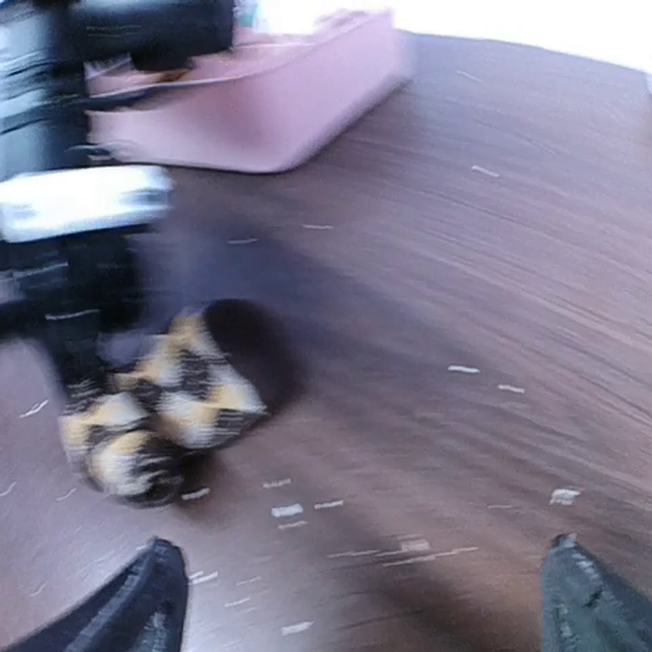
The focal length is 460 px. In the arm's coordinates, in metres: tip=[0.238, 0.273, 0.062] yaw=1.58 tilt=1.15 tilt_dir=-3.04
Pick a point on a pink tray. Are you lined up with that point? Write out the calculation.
Pink tray: pixel (258, 107)
Spot straight below the gripper: (397, 600)
Gap right in the picture ≈ -0.064 m
Gap up in the picture ≈ 0.274 m
Picture right, in the arm's axes = (cos(yaw), sin(yaw)) = (cos(1.58), sin(1.58)) = (-0.009, 1.000)
Picture up, in the arm's axes = (-sin(yaw), cos(yaw)) = (-1.000, -0.009)
Move = gap right × picture right + gap up × picture up = -0.064 × (-0.009, 1.000) + 0.274 × (-1.000, -0.009) = (-0.273, -0.066) m
New position = tip + move = (0.238, 0.273) + (-0.273, -0.066) = (-0.035, 0.207) m
Distance to move = √((-0.273)² + (-0.066)²) = 0.281 m
Lined up (within 0.02 m)? 0.281 ≥ 0.02, so no
